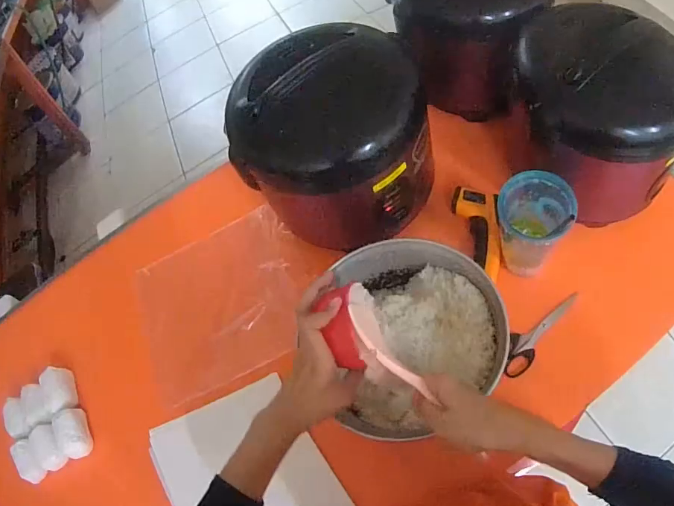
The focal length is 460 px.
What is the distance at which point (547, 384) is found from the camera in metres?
0.542

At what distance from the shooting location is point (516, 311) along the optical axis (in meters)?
0.589

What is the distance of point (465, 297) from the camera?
1.727 ft

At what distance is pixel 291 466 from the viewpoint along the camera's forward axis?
0.592 metres

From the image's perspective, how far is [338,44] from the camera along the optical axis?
49.1cm

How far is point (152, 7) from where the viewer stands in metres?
2.558

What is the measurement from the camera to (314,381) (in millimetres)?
424

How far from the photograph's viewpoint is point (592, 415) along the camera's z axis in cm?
121.6

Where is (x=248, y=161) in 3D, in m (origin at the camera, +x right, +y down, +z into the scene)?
(-0.108, -0.106, 0.537)

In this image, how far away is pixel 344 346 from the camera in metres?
0.423

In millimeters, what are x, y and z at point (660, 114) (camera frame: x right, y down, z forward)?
(410, -169, 458)

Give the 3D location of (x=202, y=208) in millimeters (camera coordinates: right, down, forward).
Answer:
(-239, -71, 782)
